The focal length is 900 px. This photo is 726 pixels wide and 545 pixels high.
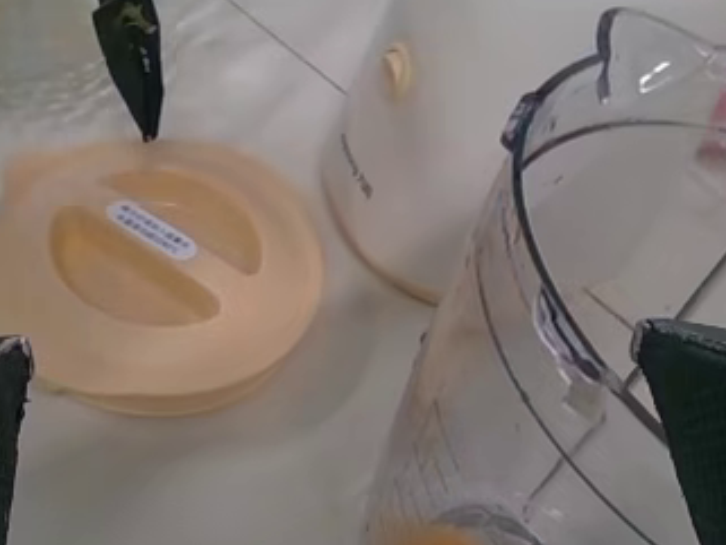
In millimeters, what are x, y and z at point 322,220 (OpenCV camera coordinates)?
(-18, -22, 392)

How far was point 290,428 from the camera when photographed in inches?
12.75

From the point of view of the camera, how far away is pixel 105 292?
323 millimetres

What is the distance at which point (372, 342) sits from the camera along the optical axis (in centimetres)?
36.2

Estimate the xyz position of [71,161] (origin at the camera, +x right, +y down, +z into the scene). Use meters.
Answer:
(-0.121, -0.046, 0.361)

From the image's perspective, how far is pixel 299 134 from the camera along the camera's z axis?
1.436ft

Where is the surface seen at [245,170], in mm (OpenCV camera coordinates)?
(-50, -43, 381)

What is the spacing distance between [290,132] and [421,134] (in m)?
0.120

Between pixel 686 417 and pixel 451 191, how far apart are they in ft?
0.789

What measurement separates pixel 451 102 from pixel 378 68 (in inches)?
1.73

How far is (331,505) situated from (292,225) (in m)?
0.121

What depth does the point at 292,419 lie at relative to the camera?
32.7 cm

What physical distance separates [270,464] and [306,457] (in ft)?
0.046

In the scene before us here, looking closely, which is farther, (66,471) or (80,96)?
(80,96)

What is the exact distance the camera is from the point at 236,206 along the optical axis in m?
0.366

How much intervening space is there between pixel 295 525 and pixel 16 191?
17.7cm

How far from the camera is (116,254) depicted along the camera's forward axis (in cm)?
33.2

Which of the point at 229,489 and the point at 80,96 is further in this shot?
the point at 80,96

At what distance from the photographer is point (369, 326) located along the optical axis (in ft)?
1.204

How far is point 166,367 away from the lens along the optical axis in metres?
0.305
